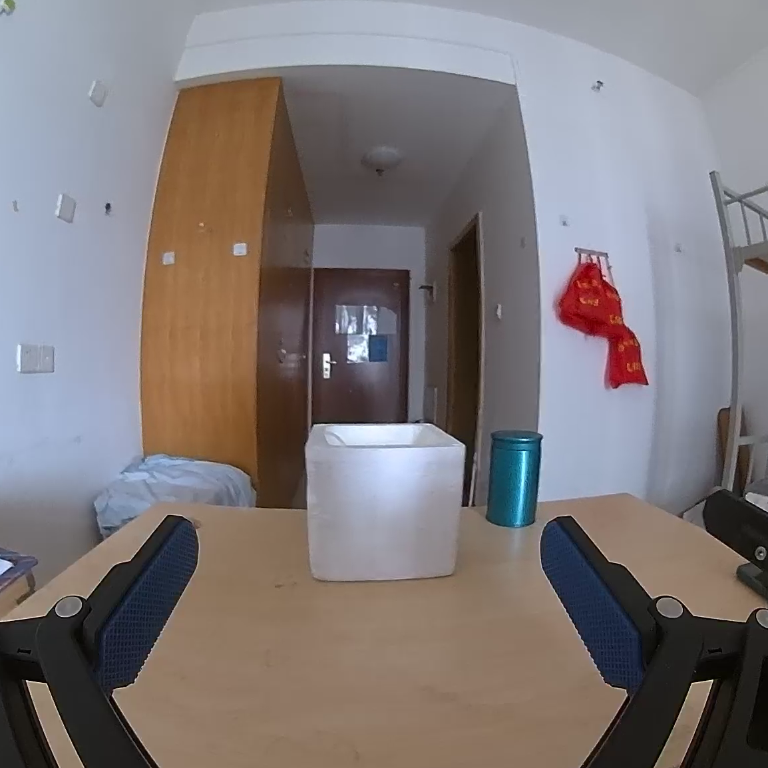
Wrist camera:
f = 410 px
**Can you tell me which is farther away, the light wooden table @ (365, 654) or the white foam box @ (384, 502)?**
I think the white foam box.

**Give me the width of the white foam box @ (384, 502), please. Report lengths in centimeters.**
I'd estimate 17.1cm.

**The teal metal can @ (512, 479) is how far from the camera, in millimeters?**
It's about 601mm away.

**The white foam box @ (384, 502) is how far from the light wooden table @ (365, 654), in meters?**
0.170m

